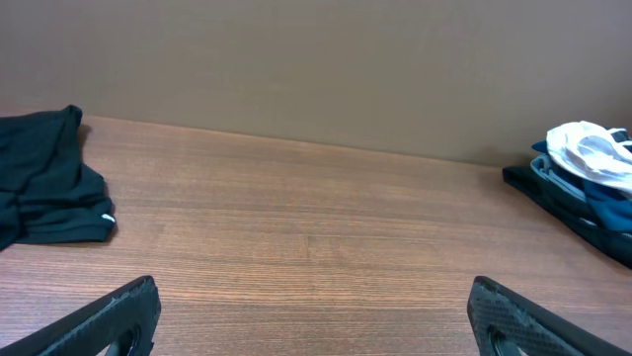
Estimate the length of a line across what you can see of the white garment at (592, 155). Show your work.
Real size ≈ 8.8 cm
Edges: (584, 177), (603, 127)
Apparent size = √((603 − 584)² + (177 − 127)²) = 53 px
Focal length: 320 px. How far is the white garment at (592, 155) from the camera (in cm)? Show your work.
Distance = focal length × real size ÷ apparent size = 320 × 8.8 ÷ 53 = 53.1 cm
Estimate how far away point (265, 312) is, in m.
0.286
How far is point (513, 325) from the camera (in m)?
0.074
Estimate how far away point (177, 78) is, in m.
0.546
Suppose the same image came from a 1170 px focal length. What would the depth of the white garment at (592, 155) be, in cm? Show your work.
Distance = focal length × real size ÷ apparent size = 1170 × 8.8 ÷ 53 = 194.3 cm
